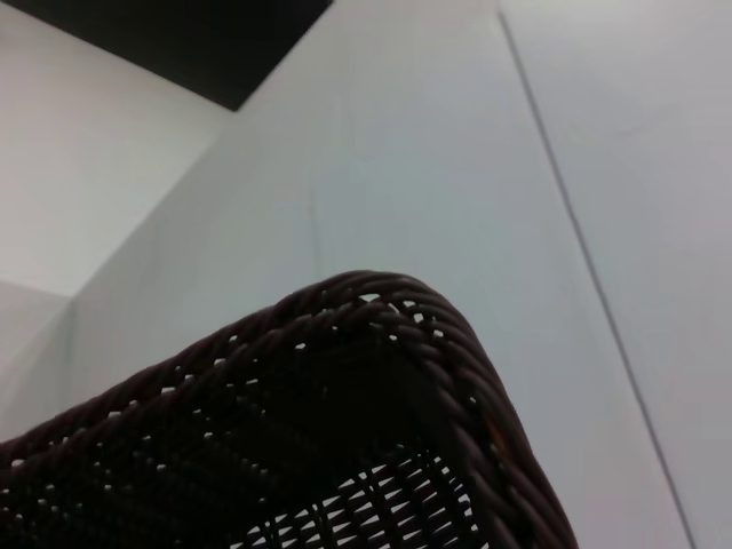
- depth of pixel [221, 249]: 1.286 m
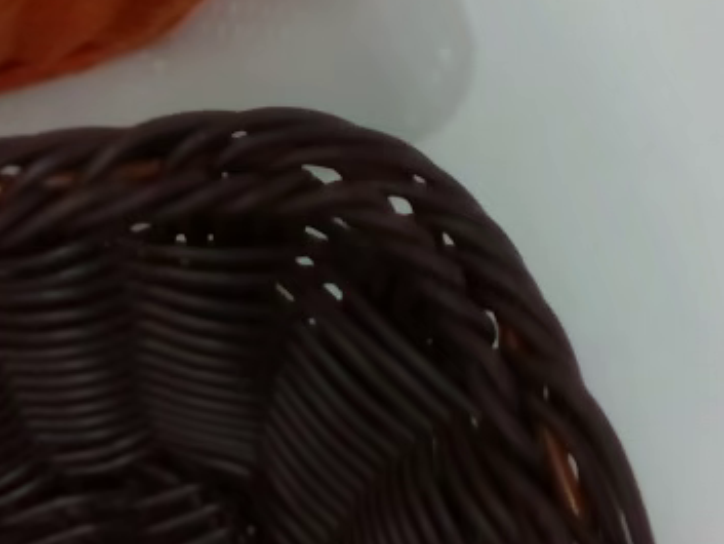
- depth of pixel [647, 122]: 0.302 m
